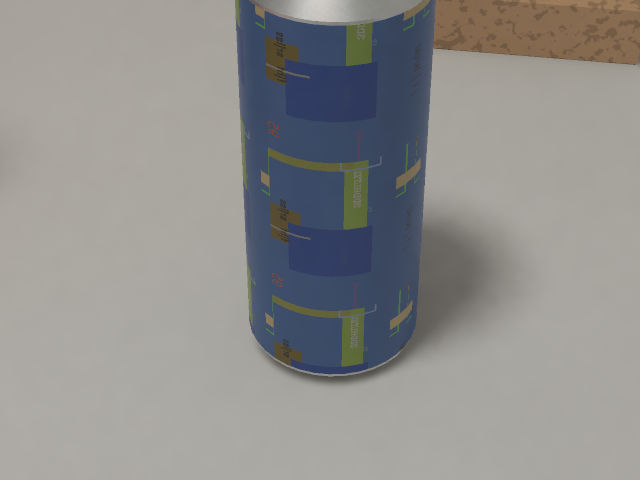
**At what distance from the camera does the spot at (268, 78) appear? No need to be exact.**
About 37 centimeters from the camera.

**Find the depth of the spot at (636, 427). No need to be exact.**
Maybe 43 centimeters.

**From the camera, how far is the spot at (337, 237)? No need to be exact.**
It's 40 centimeters away.

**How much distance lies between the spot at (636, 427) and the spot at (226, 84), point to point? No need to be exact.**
About 22 centimeters apart.

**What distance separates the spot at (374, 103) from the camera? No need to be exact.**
The spot at (374, 103) sits about 37 centimeters away.

